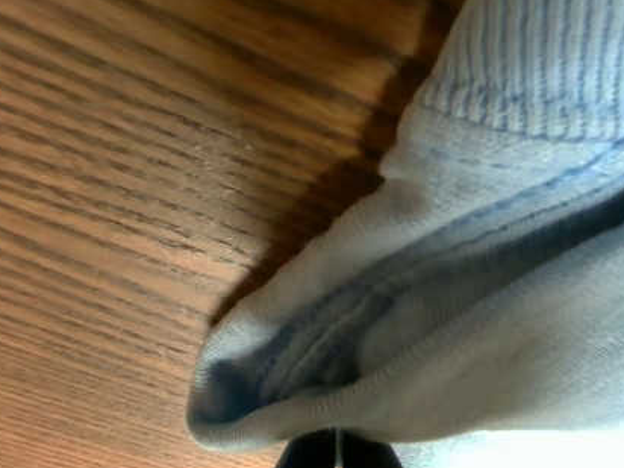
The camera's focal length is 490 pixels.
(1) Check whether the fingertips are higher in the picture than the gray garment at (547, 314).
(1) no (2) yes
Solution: (1) no
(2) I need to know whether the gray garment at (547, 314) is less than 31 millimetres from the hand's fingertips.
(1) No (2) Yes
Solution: (1) No
